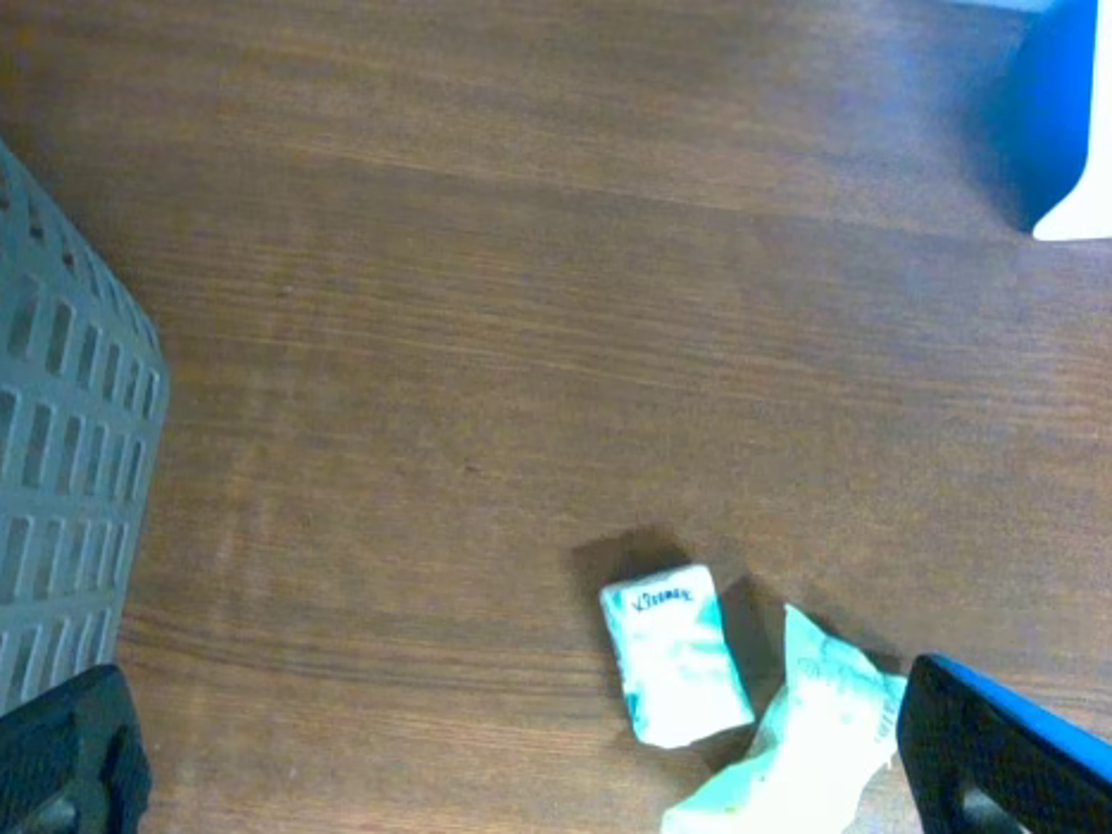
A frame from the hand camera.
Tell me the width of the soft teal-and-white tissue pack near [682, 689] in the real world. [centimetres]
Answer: 4.9
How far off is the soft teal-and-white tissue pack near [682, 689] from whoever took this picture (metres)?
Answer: 0.351
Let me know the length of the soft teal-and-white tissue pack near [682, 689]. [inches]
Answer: 2.9
